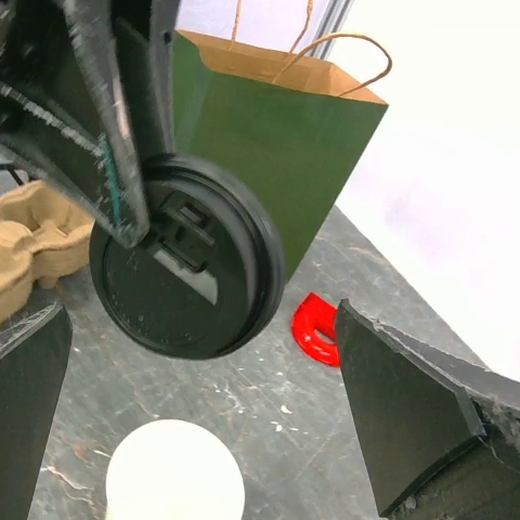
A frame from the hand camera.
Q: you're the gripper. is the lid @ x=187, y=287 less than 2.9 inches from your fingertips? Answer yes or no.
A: Yes.
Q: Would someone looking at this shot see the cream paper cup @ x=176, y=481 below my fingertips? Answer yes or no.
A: Yes.
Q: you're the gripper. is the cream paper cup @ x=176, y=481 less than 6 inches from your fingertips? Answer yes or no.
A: No.
